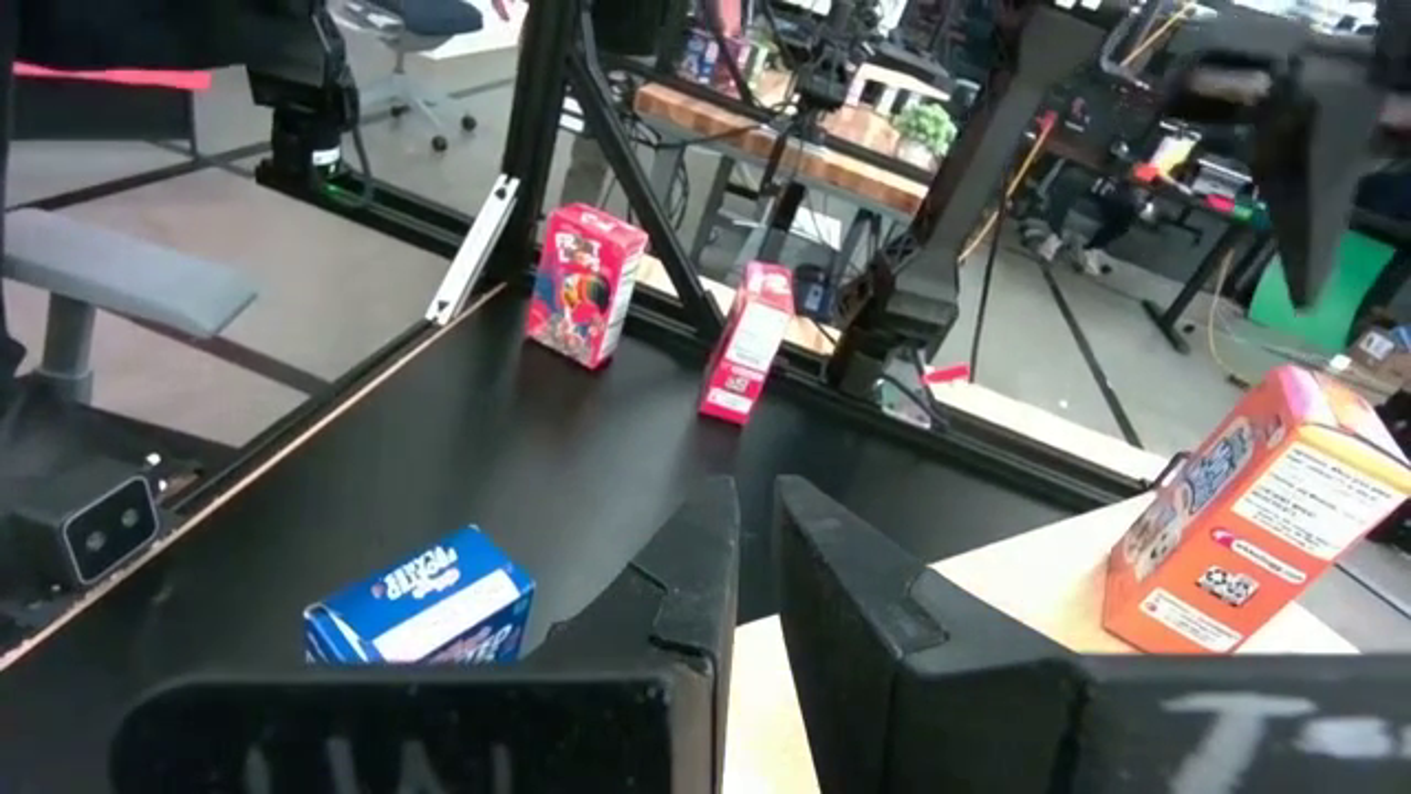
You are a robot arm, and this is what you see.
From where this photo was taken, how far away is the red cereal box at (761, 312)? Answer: 56.9 centimetres.
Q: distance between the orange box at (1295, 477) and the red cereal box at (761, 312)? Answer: 35.8 centimetres.
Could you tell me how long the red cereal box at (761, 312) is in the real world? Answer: 13.7 centimetres.
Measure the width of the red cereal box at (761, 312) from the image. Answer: 4.5 centimetres.
